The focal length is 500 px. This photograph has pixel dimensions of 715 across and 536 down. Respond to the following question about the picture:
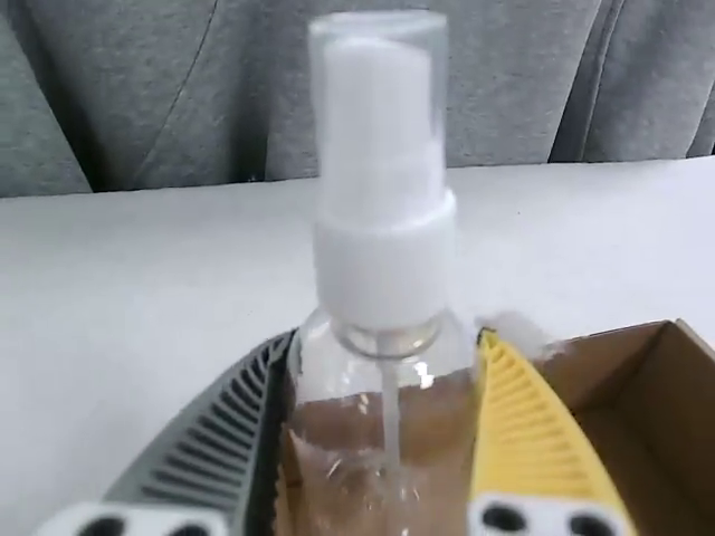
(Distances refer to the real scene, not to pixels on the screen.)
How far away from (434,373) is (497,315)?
0.157 metres

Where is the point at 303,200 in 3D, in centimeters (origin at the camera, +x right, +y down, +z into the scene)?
(-3.4, -4.2, 31.1)

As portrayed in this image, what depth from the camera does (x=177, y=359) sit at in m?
0.216

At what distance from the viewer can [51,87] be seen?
0.926ft

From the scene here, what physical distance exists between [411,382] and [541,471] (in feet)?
0.090

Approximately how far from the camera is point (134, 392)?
202mm

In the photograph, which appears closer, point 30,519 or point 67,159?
point 30,519

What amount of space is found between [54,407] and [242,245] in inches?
4.67

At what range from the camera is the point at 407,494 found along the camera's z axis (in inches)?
4.20

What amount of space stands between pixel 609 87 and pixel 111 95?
0.318 meters

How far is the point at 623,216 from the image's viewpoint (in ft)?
1.059

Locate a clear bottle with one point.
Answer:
(380, 436)

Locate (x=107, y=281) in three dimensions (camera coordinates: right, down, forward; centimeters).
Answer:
(-12.3, 0.6, 25.0)

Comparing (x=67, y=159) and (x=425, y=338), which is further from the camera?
(x=67, y=159)

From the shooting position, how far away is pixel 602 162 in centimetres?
37.4

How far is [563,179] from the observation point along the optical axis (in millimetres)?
350

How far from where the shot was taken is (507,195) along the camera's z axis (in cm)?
32.9
